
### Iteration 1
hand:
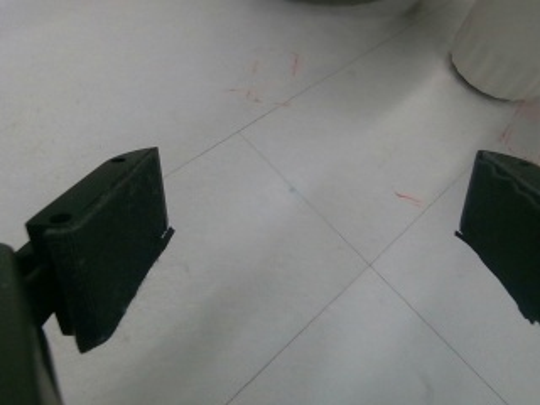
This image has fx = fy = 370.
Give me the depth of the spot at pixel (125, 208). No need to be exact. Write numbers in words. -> three inches
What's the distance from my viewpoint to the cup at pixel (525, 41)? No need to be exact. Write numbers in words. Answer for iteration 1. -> seven inches

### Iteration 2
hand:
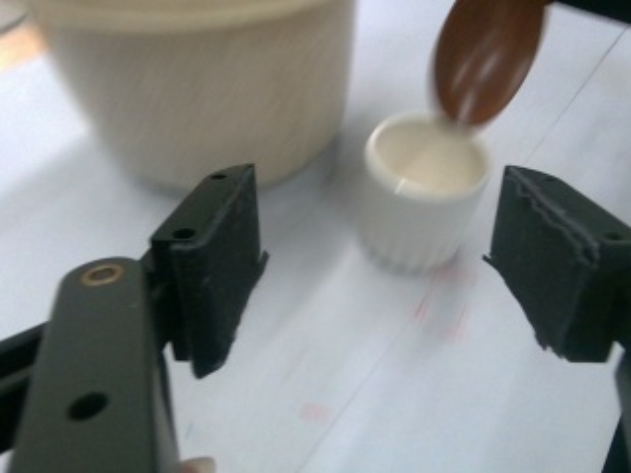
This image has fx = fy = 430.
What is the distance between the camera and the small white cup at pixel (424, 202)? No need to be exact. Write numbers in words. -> eight inches
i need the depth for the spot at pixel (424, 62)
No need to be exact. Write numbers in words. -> fifteen inches
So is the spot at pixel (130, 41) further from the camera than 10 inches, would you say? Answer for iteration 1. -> no
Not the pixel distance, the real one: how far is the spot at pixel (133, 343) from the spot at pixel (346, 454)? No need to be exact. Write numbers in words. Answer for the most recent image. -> six inches
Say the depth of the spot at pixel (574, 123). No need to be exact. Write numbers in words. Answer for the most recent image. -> thirteen inches
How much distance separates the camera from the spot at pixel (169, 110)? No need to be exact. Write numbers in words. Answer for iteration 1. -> eight inches
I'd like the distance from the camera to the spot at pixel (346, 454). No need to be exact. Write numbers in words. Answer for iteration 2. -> eight inches
